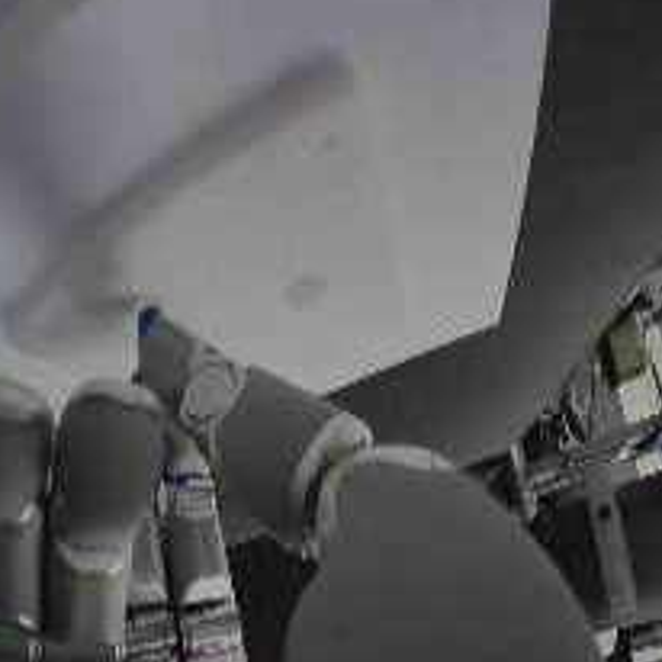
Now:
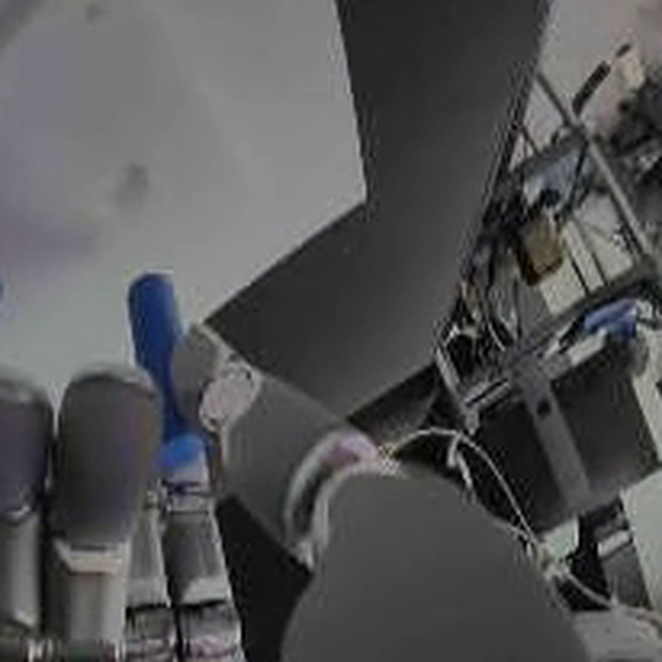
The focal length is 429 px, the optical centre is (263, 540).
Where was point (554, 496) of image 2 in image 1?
[599, 603]
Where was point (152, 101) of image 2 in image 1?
[348, 225]
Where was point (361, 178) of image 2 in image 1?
[500, 304]
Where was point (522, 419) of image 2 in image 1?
[580, 517]
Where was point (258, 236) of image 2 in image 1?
[396, 343]
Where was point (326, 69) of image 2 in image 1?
[500, 224]
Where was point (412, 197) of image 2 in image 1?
[535, 329]
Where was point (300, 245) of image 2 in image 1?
[427, 354]
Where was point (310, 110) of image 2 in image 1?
[475, 254]
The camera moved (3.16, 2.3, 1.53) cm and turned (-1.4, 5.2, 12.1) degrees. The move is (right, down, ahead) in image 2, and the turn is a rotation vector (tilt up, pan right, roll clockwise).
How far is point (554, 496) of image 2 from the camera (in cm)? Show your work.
Same point in image 1: (599, 603)
Lens distortion: too large to triangulate
Estimated depth ≈ 99.1 cm
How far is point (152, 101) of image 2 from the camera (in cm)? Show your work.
Same point in image 1: (348, 225)
Lens distortion: too large to triangulate
Estimated depth ≈ 10.1 cm
